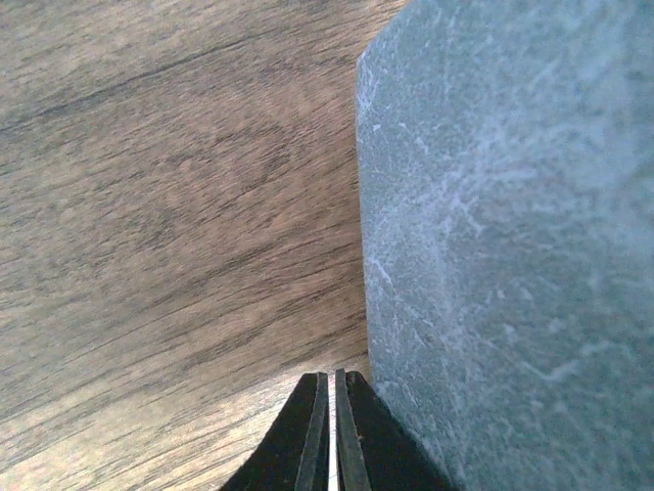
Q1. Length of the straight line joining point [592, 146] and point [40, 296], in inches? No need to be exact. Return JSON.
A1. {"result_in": 5}

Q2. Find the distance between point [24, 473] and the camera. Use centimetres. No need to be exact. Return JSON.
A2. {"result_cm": 11}

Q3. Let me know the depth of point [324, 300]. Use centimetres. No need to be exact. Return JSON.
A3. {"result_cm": 10}

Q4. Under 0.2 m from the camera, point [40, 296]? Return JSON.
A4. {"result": true}

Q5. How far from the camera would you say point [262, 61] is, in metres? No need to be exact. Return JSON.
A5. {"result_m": 0.09}

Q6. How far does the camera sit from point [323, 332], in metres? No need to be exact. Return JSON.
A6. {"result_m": 0.11}

